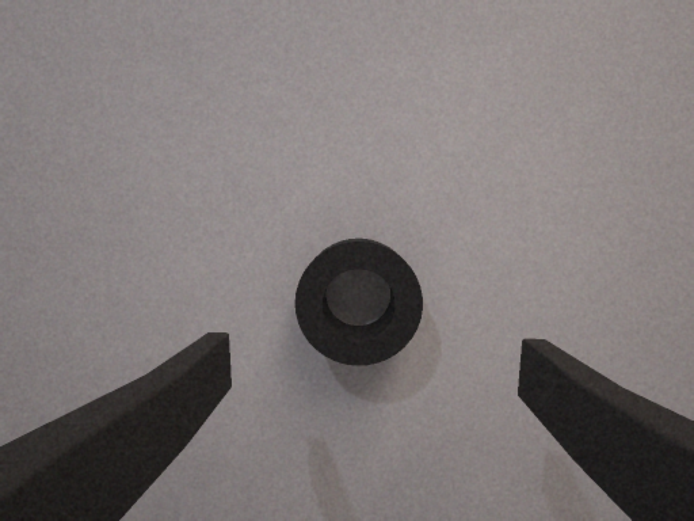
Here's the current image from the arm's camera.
Need the farther of the point at (602, 83) and the point at (307, 489) from the camera.
Answer:
The point at (307, 489)
Can you tell how far the point at (7, 297) is from the camera?
Answer:
0.164 m
Distance of the point at (334, 384) from the lens?
Answer:
0.166 m
